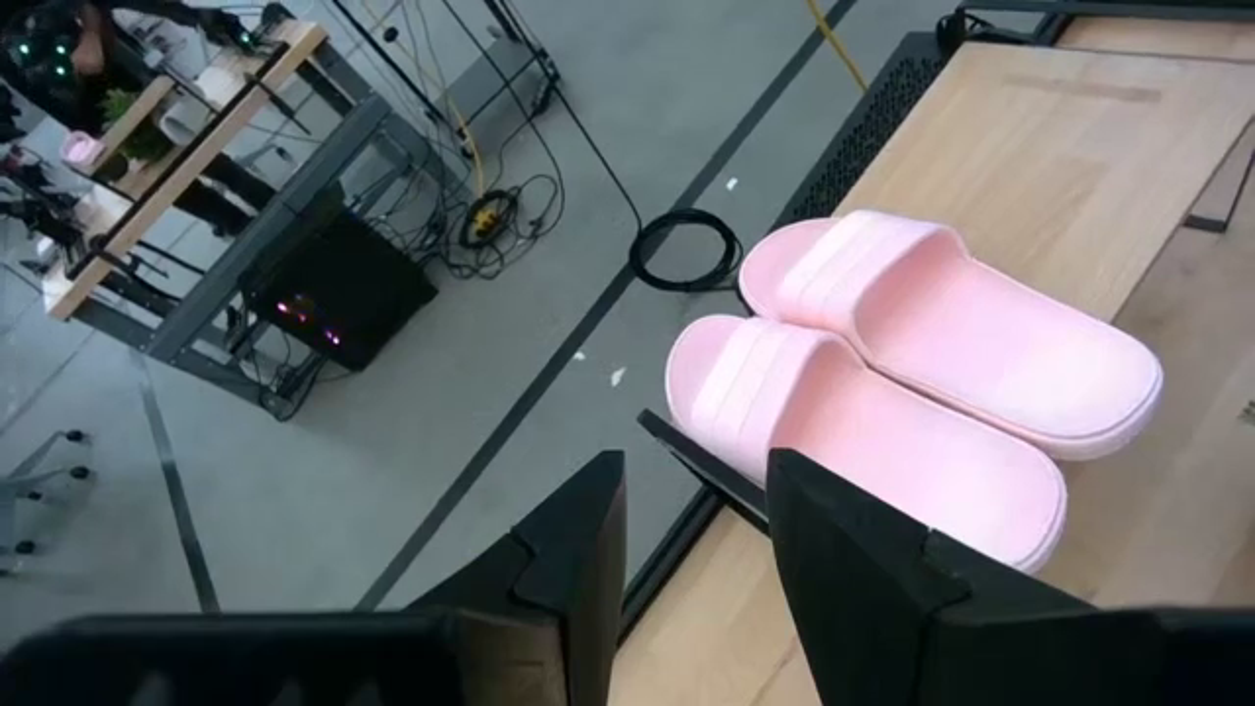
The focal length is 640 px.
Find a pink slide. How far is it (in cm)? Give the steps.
Position in the image: (869, 275)
Edges: (775, 233), (1150, 414)
Span in the image = √((1150 − 775)² + (414 − 233)²) = 416 px
Actual span ≈ 24.4 cm
Depth = focal length × actual span ÷ span in the image = 640 × 24.4 ÷ 416 = 37.5 cm
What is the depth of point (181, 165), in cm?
201.7
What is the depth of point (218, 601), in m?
2.245
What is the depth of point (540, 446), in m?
1.874
